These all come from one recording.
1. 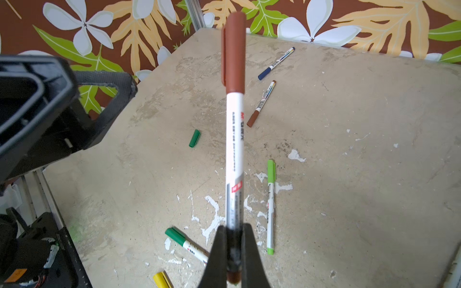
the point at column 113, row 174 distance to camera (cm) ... 39
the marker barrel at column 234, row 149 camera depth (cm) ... 9
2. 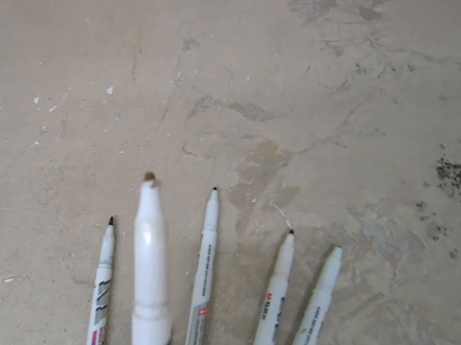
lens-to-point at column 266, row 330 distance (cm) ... 18
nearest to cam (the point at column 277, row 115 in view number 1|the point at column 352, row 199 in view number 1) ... point at column 352, row 199 in view number 1
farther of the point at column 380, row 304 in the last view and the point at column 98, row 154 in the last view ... point at column 98, row 154 in the last view
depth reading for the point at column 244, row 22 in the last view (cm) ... 32
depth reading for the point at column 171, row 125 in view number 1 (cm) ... 43
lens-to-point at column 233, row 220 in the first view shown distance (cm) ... 9
